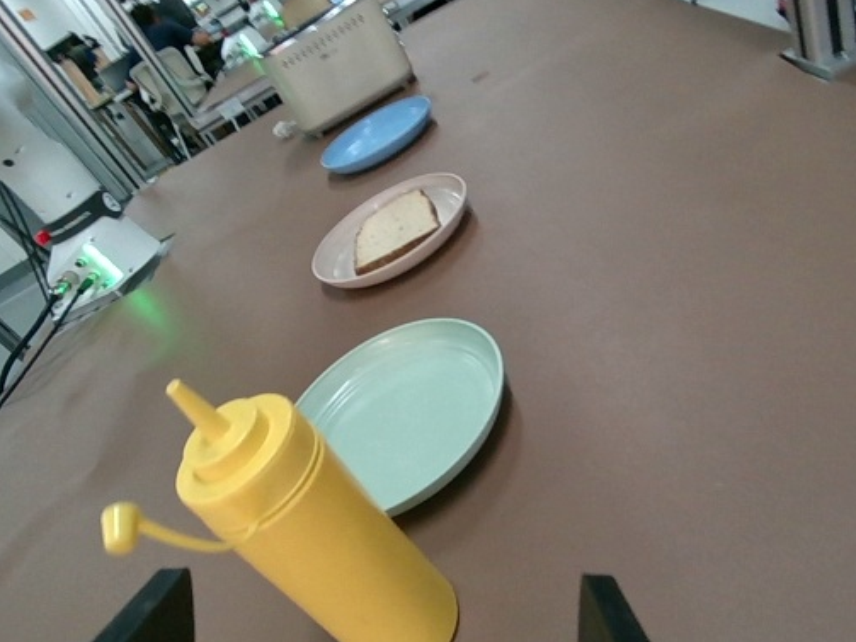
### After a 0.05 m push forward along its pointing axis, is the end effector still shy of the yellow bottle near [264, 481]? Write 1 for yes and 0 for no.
1

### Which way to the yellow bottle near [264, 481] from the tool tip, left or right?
left

